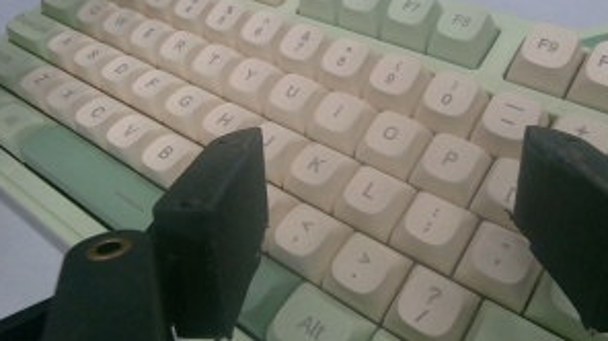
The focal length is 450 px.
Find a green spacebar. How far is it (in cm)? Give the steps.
Pixel: (103, 185)
Edge pixels: (76, 199), (106, 155)
Size in the image = sqrt((106 - 76)**2 + (199 - 155)**2) = 53 px
True size ~ 1.7 cm
Distance = focal length * true size / size in the image = 450 * 1.7 / 53 = 14.4 cm
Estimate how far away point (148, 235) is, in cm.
6.7
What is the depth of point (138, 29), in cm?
17.9
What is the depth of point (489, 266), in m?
0.11
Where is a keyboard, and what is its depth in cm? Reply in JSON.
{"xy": [196, 38], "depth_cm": 17.0}
